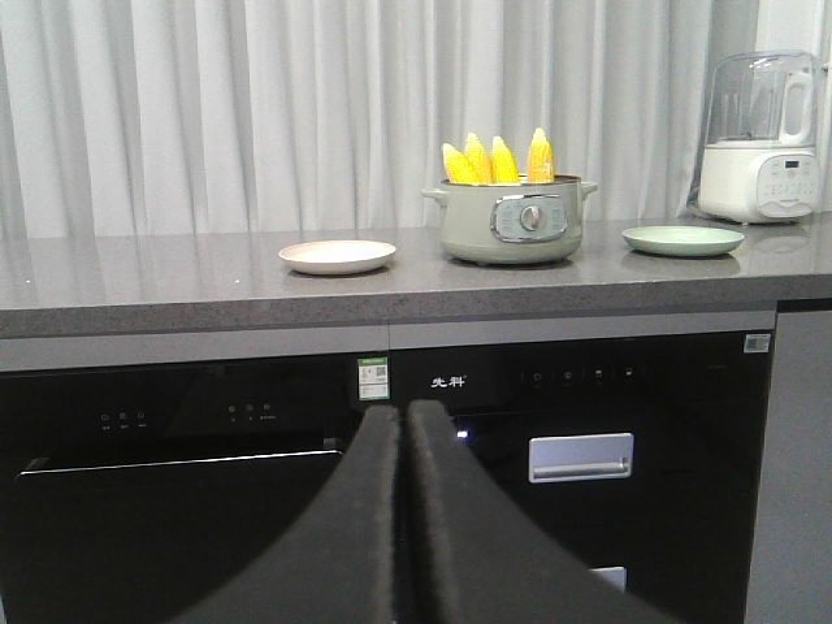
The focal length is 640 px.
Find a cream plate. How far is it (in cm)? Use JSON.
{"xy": [359, 259], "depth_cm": 108.3}
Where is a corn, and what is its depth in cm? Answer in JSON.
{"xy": [541, 159], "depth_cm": 111.8}
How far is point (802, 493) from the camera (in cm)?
103.6
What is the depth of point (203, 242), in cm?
135.5
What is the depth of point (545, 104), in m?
1.447
